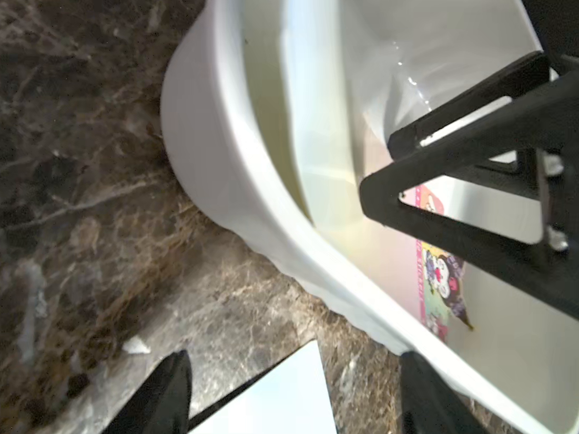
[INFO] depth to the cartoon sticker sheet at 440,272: 21.0 centimeters
